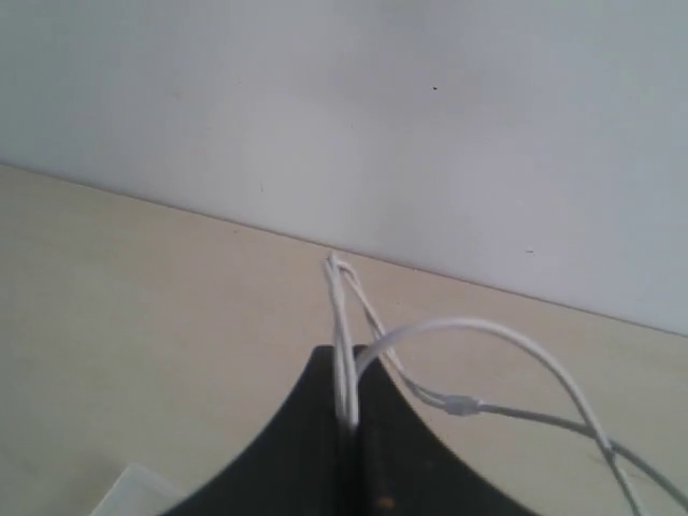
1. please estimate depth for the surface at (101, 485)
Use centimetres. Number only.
32.0
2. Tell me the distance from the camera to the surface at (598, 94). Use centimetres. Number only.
34.3
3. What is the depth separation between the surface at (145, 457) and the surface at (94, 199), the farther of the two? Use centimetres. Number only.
25.0
